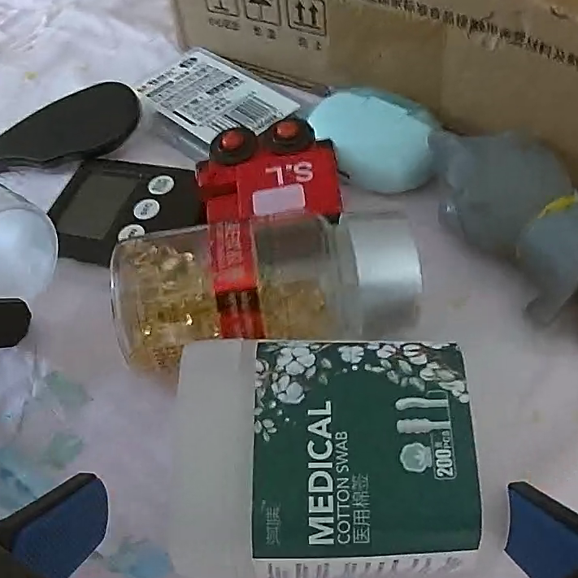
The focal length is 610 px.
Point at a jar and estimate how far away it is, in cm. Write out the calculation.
Pixel: (285, 275)
Edge pixels: (113, 309), (419, 259)
Span in pixels = √((419 - 113)² + (309 - 259)²) = 310 px
Actual span ≈ 9.1 cm
Depth = focal length × actual span / span in pixels = 610 × 9.1 / 310 = 17.9 cm
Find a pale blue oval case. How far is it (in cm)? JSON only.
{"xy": [380, 132], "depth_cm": 22.7}
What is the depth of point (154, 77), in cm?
27.2
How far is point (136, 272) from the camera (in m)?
0.173
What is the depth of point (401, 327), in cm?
18.6
